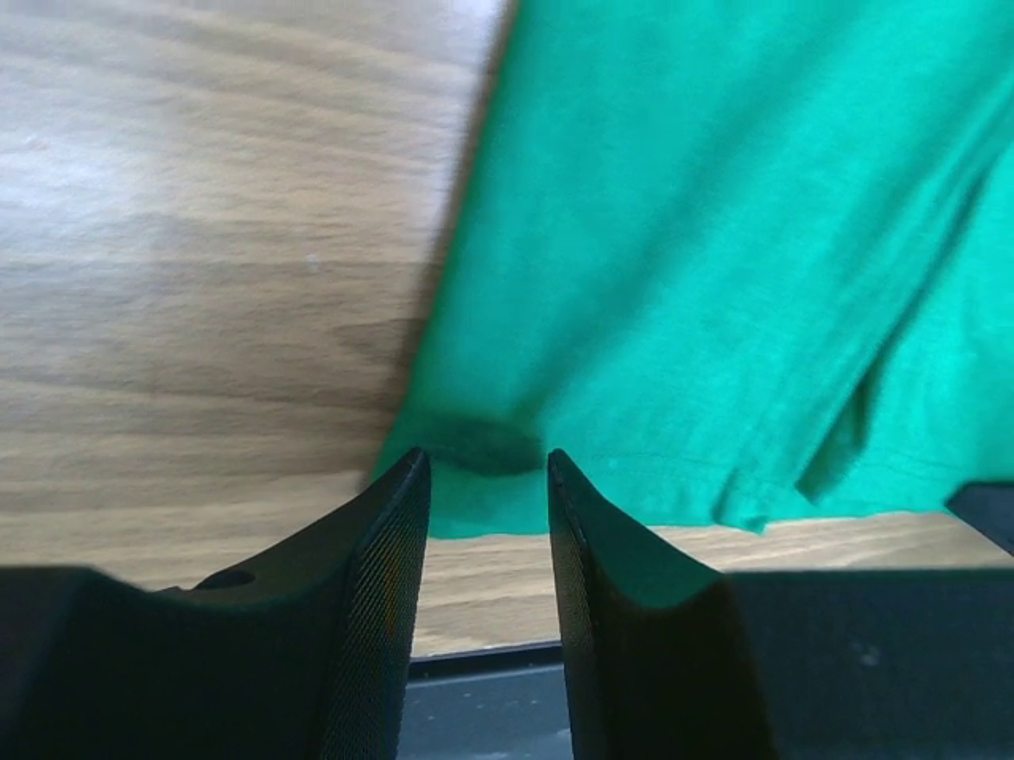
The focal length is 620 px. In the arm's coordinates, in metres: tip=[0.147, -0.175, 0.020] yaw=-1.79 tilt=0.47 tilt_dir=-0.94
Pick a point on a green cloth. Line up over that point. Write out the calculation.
Green cloth: pixel (726, 285)
Spot straight below the gripper: (474, 444)
Gap right in the image ≈ 0.067 m
Gap up in the image ≈ 0.034 m
Image right, in the arm's axes = (cos(yaw), sin(yaw)) = (cos(-1.79), sin(-1.79)) = (-0.217, -0.976)
Image up, in the arm's axes = (-sin(yaw), cos(yaw)) = (0.976, -0.217)
Move = gap right * image right + gap up * image up = 0.067 * (-0.217, -0.976) + 0.034 * (0.976, -0.217) = (0.019, -0.073) m
Target = tip + move = (0.147, -0.175) + (0.019, -0.073) = (0.166, -0.248) m
Length of the move = sqrt(0.019^2 + (-0.073)^2) = 0.075 m
Lined up before moving (within 0.02 m)? 0.075 >= 0.02, so no
